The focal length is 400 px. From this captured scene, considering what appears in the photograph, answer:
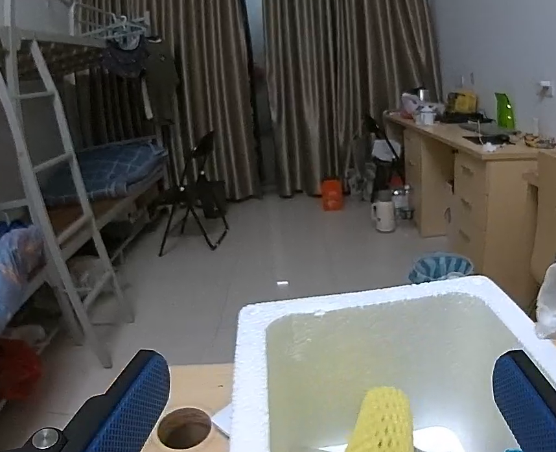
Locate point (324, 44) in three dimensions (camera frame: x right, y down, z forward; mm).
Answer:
(360, -1556, 3158)

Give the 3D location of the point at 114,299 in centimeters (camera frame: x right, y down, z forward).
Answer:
(-95.6, 41.5, 215.2)

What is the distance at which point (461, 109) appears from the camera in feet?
8.124

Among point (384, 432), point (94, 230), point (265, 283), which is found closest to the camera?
point (384, 432)

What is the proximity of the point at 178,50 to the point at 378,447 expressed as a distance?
3573 mm

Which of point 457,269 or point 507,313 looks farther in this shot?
point 457,269

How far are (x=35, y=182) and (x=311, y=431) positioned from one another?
1.464m

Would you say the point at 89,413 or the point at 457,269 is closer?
the point at 89,413

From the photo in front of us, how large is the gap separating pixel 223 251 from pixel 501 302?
2.474 m

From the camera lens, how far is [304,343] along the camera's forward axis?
0.257 metres

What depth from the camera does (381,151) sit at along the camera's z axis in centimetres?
283.9

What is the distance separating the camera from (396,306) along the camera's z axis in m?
0.250

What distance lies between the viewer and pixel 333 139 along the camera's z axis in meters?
3.428

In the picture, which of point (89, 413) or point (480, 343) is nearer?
point (89, 413)

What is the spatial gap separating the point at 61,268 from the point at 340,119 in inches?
103.06

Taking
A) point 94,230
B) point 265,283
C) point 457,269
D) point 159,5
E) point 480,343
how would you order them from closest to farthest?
point 480,343
point 457,269
point 94,230
point 265,283
point 159,5

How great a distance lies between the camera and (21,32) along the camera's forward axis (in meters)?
1.341

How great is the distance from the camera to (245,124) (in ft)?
11.299

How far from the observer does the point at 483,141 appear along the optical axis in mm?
1670

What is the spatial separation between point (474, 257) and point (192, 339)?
4.419ft

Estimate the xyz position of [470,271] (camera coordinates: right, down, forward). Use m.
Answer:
(0.781, 0.184, 1.485)

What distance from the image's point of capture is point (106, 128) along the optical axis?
3.482 meters

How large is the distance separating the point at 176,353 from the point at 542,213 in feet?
4.983
